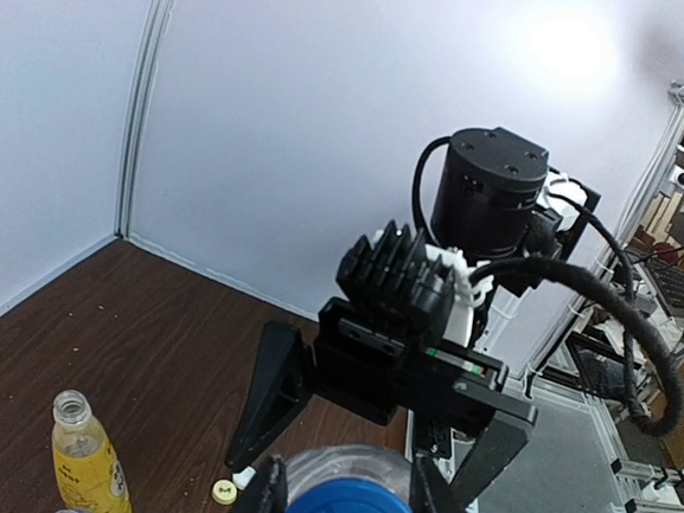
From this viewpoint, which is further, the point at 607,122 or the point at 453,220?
the point at 607,122

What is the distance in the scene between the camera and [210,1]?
25.28 inches

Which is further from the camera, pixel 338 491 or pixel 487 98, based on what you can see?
pixel 487 98

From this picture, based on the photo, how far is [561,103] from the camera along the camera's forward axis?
1.991 ft

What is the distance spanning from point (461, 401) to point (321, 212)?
630 mm

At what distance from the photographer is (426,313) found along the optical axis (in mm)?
119

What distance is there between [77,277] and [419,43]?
2.498 ft

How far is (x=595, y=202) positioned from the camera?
42.7 centimetres

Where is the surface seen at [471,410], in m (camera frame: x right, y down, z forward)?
(0.060, 0.071, 0.168)

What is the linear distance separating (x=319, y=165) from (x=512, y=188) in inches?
23.02

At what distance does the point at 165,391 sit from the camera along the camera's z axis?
1.723 feet

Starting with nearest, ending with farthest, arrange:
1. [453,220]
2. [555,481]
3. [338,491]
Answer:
[338,491], [453,220], [555,481]

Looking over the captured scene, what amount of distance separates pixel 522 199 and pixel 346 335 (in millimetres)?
115

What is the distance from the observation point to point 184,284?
76.1 cm

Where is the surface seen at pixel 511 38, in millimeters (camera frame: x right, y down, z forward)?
(293, -381, 582)

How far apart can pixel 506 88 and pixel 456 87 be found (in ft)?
0.294

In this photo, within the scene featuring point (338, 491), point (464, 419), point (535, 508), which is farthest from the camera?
point (535, 508)

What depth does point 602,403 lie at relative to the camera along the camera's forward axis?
0.852 metres

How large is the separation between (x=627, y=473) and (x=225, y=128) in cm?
111.3

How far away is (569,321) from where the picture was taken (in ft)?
2.467

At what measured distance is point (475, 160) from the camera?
0.619 feet

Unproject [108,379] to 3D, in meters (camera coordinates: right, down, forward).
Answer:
(-0.344, 0.178, 0.499)
